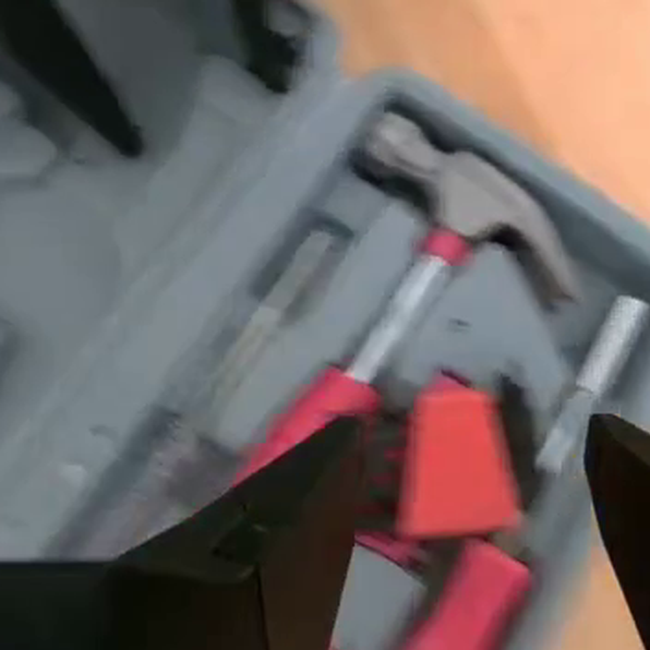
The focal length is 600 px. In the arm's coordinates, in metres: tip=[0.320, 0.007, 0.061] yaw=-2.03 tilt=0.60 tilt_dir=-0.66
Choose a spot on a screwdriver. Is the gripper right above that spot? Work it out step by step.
Screwdriver: pixel (457, 637)
Going straight down, the gripper lands at: (436, 446)
Gap right in the picture ~ 0.007 m
Gap up in the picture ~ -0.048 m
Picture right, in the arm's axes = (cos(yaw), sin(yaw)) = (cos(-2.03), sin(-2.03)) = (-0.443, -0.896)
Picture up, in the arm's axes = (-sin(yaw), cos(yaw)) = (0.896, -0.443)
Move = gap right * picture right + gap up * picture up = 0.007 * (-0.443, -0.896) + (-0.048) * (0.896, -0.443) = (-0.046, 0.015) m
Goal = tip + move = (0.320, 0.007) + (-0.046, 0.015) = (0.274, 0.022) m
Distance to move = sqrt((-0.046)**2 + 0.015**2) = 0.048 m
Lined up (within 0.02 m)? 0.048 >= 0.02, so no
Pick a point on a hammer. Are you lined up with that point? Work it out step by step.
Hammer: pixel (481, 205)
Going straight down, the gripper lands at: (436, 446)
Gap right in the picture ~ 0.014 m
Gap up in the picture ~ 0.067 m
Picture right, in the arm's axes = (cos(yaw), sin(yaw)) = (cos(-2.03), sin(-2.03)) = (-0.443, -0.896)
Picture up, in the arm's axes = (-sin(yaw), cos(yaw)) = (0.896, -0.443)
Move = gap right * picture right + gap up * picture up = 0.014 * (-0.443, -0.896) + 0.067 * (0.896, -0.443) = (0.054, -0.042) m
Goal = tip + move = (0.320, 0.007) + (0.054, -0.042) = (0.374, -0.035) m
Distance to move = sqrt(0.054**2 + (-0.042)**2) = 0.068 m
Lined up (within 0.02 m)? 0.068 >= 0.02, so no
